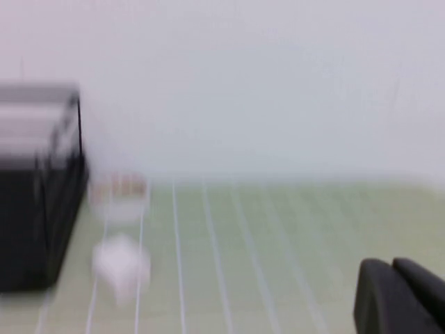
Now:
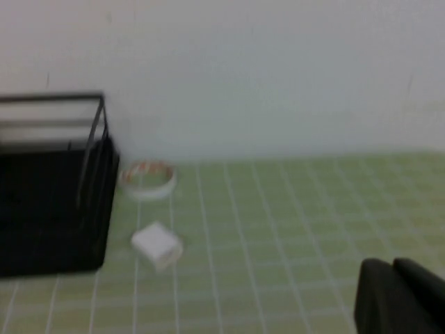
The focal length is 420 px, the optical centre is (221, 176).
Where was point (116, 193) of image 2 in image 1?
[82, 205]
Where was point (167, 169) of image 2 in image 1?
[141, 182]
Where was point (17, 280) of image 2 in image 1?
out of view
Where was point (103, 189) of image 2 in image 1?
[68, 196]
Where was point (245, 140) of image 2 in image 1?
[223, 161]
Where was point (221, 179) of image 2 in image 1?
[197, 197]
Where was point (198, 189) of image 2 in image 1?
[172, 205]
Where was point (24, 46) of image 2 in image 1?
out of view
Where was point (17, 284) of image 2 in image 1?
out of view
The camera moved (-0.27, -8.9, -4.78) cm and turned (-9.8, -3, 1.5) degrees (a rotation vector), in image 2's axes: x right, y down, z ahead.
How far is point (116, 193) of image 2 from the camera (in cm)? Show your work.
Match in image 1: (82, 205)
Lens distortion: small
With the camera's turn undone = (82, 205) rotated by (9.8, 3, -1.5) degrees = (106, 136)
Shift in y = 136 − 193 = -57 px
Pixels from centre = 136 − 176 = -40 px
Depth = (focal length × move down − pixels from centre × move ahead) / shift = (420 × (-8.9) − (-40) × (-4.78)) / (-57) = (-3738 − 191.2) / (-57) = -3929.2 / (-57) = 68.9 cm
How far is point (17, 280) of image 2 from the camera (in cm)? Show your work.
Match in image 1: out of view, so can't triangulate
Depth by eye ≈ 54.4 cm
